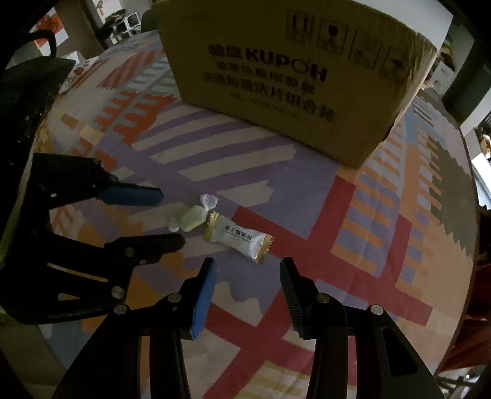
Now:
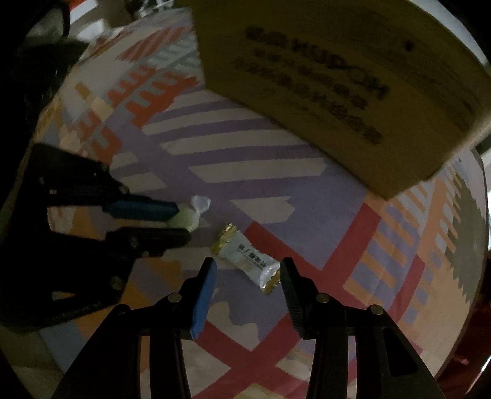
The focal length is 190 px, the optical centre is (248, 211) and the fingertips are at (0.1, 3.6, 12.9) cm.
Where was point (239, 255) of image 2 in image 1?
[227, 235]
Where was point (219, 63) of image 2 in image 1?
[191, 79]
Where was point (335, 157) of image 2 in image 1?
[303, 141]
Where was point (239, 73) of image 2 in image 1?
[208, 85]
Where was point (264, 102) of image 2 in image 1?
[234, 105]
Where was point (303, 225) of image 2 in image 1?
[284, 202]
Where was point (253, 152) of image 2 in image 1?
[232, 149]
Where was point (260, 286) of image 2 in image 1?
[253, 258]
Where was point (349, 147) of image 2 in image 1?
[311, 128]
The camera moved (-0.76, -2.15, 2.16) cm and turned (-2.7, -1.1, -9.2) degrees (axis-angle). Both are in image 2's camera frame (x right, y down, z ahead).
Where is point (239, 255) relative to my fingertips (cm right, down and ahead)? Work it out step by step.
Same point in image 1: (227, 235)
Lens distortion: small
Without the rotation = (227, 235) rotated by (2.7, 1.1, 9.2) degrees = (228, 223)
Disparity in y = 223 - 255 = -32 px
Pixels from centre = 223 - 211 = 12 px
Depth = (focal length * move down - pixels from centre * move ahead) / disparity = (190 * (-2.15) - 12 * 2.16) / (-32) = (-408.5 - 25.92) / (-32) = -434.42 / (-32) = 13.6 cm
Right of the camera = (x - centre x) * depth / focal length = (239 - 248) * 13.6 / 190 = -0.6 cm
Down from the camera = (y - centre y) * depth / focal length = (255 - 211) * 13.6 / 190 = 3.1 cm
Offset = (right, down, depth) - fingertips = (-0.6, 3.1, 13.6) - (0.1, 3.6, 12.9) = (-0.7, -0.5, 0.7) cm
Between the fingers? maybe
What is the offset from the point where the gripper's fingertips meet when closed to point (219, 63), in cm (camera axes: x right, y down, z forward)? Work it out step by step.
Same point in image 1: (191, 79)
Lens distortion: too large to triangulate
Estimated depth: about 13.5 cm
Right of the camera: about -2.6 cm
Down from the camera: about -13.7 cm
Offset = (right, down, depth) - fingertips = (-2.6, -13.7, 13.5) - (0.1, 3.6, 12.9) = (-2.7, -17.3, 0.6) cm
Between the fingers? no
